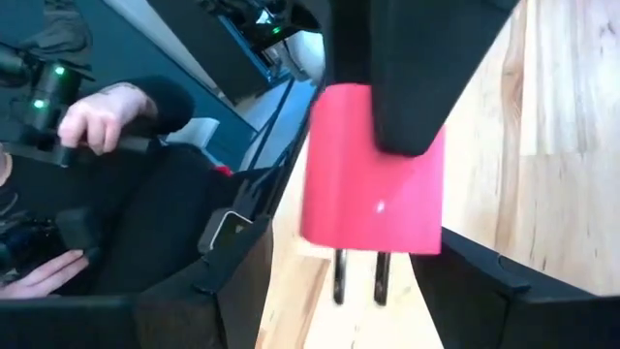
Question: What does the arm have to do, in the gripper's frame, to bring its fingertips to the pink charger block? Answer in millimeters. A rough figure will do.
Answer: Right 3 mm; up 27 mm; back 30 mm.

